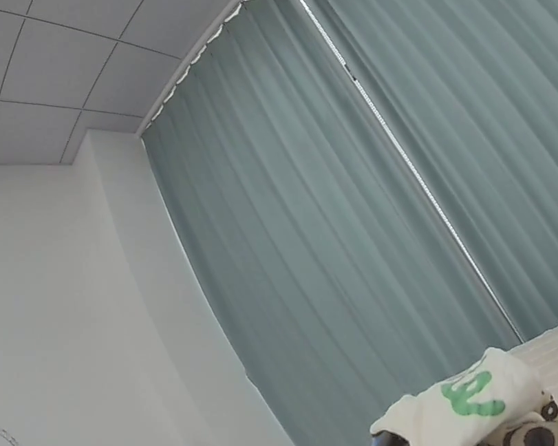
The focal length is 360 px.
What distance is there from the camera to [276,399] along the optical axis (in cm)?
226.4

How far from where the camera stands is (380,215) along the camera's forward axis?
66.25 inches

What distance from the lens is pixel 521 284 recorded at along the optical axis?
49.60 inches

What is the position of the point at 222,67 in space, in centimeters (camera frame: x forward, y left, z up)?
(237.5, 42.0, 101.7)

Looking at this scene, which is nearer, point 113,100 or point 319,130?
point 319,130

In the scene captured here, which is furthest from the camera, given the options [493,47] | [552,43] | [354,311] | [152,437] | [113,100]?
[113,100]

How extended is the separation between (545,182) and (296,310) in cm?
150.5

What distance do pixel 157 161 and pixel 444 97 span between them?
2.23m

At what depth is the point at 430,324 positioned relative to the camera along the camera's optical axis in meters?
1.55

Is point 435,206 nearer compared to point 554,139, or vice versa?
point 554,139

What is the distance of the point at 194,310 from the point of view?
2.46 m

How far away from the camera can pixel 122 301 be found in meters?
2.46

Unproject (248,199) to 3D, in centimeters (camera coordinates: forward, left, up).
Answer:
(225.4, 18.6, 14.2)

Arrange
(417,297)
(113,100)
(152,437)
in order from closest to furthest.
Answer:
(417,297) → (152,437) → (113,100)

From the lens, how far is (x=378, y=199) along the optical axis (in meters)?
1.69

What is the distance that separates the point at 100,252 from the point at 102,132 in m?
0.89

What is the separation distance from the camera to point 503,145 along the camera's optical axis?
50.24 inches

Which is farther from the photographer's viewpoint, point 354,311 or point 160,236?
point 160,236

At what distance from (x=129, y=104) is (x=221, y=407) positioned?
218.4cm

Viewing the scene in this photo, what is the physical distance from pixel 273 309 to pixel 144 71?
184.1 cm

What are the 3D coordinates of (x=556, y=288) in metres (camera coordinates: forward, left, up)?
(1.157, -1.128, -0.282)

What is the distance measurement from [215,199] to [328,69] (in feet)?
3.68

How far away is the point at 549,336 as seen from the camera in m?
0.91
